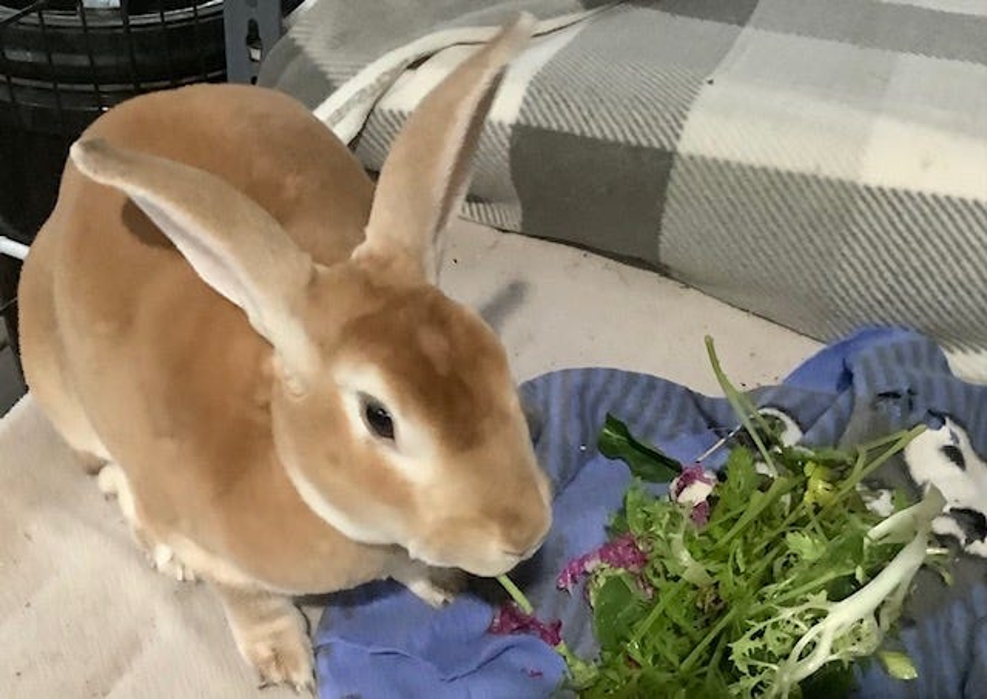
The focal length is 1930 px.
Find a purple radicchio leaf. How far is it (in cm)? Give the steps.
Position in the image: (605, 556)
Opposite edges: (555, 580), (640, 548)
Span in the image = √((640 - 555)² + (580 - 548)²) = 91 px
Actual span ≈ 4.8 cm
Depth = focal length · actual span / span in the image = 1930 · 4.8 / 91 = 101.8 cm
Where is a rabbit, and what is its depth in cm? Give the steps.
Position in the image: (282, 352)
Opposite edges: (158, 93), (431, 602)
Span in the image = √((431 - 158)² + (602 - 93)²) = 578 px
Actual span ≈ 27.3 cm
Depth = focal length · actual span / span in the image = 1930 · 27.3 / 578 = 91.2 cm
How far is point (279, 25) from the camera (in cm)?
131.4
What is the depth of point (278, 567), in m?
0.927
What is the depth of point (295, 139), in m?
0.984
